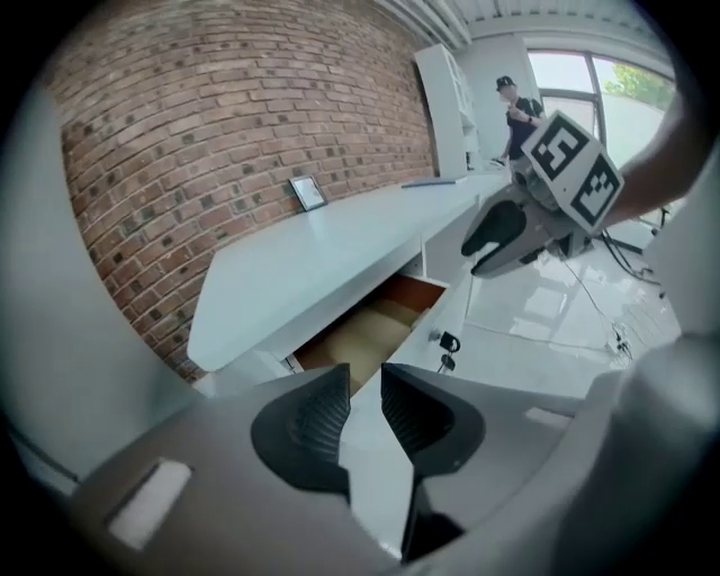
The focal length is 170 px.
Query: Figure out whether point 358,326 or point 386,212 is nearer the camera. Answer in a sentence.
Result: Out of point 386,212 and point 358,326, closest to the camera is point 386,212.
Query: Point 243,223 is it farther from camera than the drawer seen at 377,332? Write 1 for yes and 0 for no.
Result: 1
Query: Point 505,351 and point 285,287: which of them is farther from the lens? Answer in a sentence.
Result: Looking at point 505,351 and point 285,287, the one further back is point 505,351.
